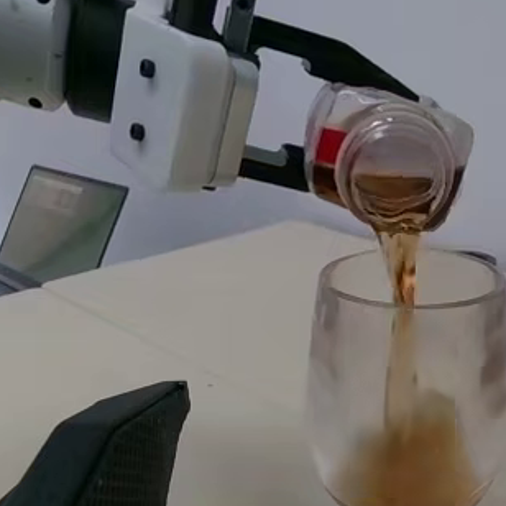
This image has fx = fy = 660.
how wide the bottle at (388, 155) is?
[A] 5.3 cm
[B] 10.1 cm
A
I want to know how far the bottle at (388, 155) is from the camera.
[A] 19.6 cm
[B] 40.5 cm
A
